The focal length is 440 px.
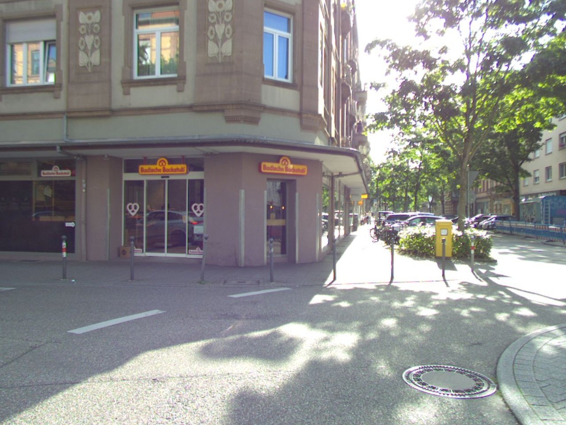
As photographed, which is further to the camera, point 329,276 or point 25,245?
point 25,245

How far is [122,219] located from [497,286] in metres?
10.1

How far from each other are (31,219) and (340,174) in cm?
1050

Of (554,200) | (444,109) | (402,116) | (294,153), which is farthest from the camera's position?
(554,200)

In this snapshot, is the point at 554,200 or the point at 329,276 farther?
the point at 554,200

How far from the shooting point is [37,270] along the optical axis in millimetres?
10931

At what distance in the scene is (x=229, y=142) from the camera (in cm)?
1057

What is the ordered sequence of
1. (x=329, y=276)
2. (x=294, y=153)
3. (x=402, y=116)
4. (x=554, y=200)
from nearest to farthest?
(x=329, y=276), (x=294, y=153), (x=402, y=116), (x=554, y=200)

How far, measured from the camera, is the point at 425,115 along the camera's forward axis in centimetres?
1834

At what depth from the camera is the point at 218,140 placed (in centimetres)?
1047

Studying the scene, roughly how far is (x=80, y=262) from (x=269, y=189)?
5.70m

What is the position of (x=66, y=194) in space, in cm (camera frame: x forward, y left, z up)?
(3169, 1569, 129)

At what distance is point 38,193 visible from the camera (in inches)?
516

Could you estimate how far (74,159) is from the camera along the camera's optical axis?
12578 millimetres

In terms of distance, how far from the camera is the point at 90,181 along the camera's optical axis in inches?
491

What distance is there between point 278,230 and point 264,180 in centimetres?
196

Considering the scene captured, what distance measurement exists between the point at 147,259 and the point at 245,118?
16.0 ft

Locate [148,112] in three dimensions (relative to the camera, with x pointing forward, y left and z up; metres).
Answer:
(12.27, 3.78, 2.72)

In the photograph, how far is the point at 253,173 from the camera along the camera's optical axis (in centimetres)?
1179

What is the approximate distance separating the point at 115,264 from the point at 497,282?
9697 mm

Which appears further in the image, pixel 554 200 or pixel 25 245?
pixel 554 200

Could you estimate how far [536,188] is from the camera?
5142 cm

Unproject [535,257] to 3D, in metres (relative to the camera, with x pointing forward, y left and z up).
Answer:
(16.80, -9.50, -1.64)
